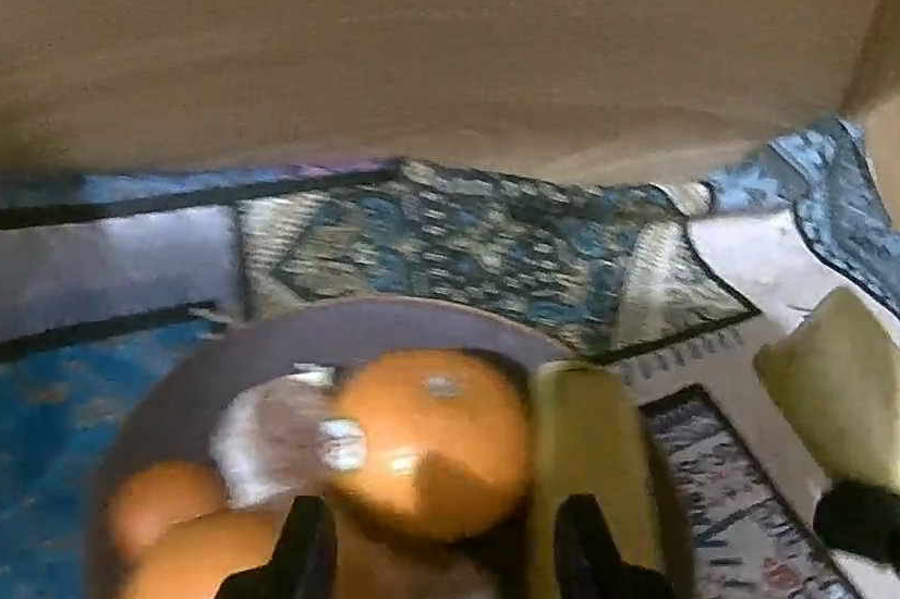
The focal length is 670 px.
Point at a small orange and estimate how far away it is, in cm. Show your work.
Pixel: (425, 445)
Opposite edges: (323, 445), (528, 445)
Span in pixels = 528 - 323 = 205 px
True span ≈ 6.0 cm
Depth = focal length · true span / span in pixels = 670 · 6.0 / 205 = 19.6 cm
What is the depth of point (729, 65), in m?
0.32
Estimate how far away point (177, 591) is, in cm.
12.8
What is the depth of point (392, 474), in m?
0.18
